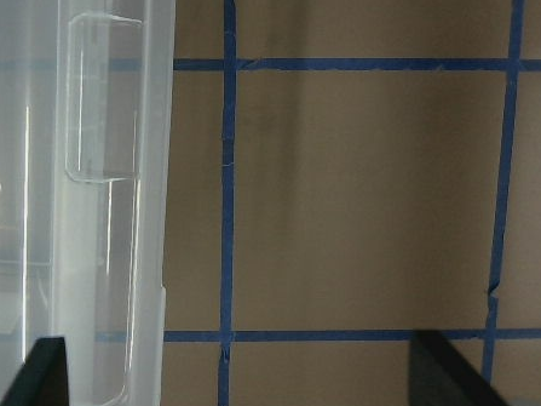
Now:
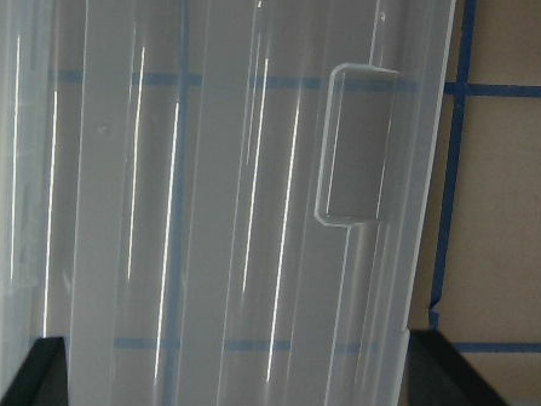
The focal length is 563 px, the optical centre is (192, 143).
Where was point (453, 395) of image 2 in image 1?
on the gripper
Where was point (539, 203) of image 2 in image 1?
out of view
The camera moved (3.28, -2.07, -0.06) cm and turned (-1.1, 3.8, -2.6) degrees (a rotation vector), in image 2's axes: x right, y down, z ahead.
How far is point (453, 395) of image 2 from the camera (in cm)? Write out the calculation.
In image 1: it moves with the camera, so can't triangulate
Estimated depth ~ 12.0 cm
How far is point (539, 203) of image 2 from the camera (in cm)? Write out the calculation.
In image 1: out of view, so can't triangulate
Estimated depth ~ 50.1 cm
